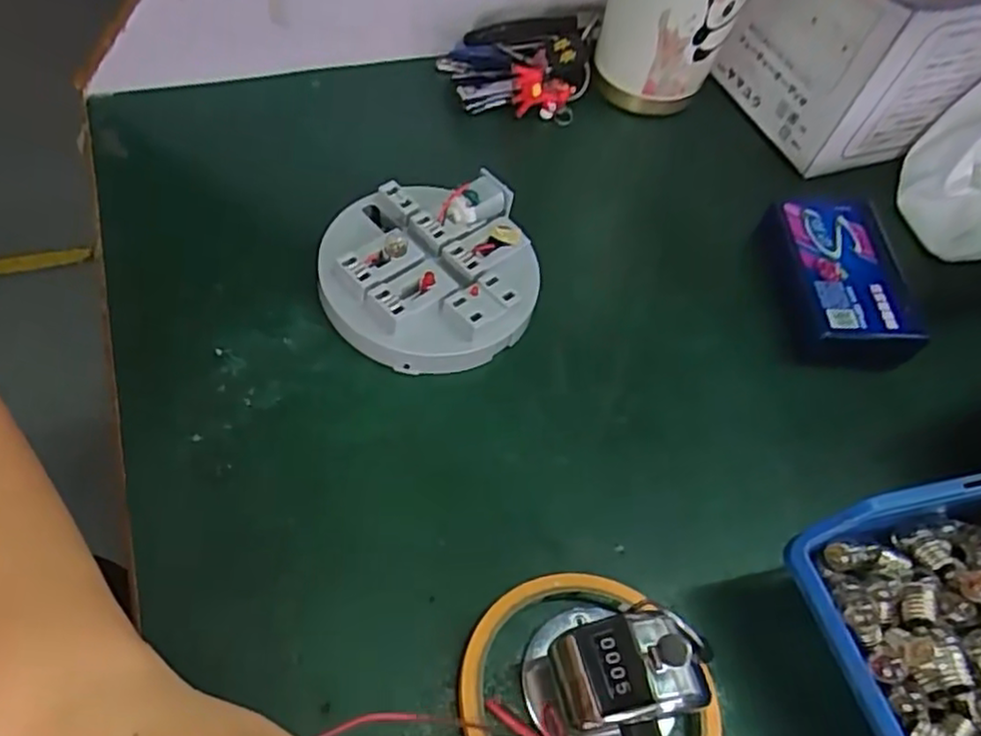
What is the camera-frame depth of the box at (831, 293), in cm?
34.3
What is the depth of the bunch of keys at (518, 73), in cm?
41.2
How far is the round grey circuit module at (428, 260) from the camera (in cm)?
32.6
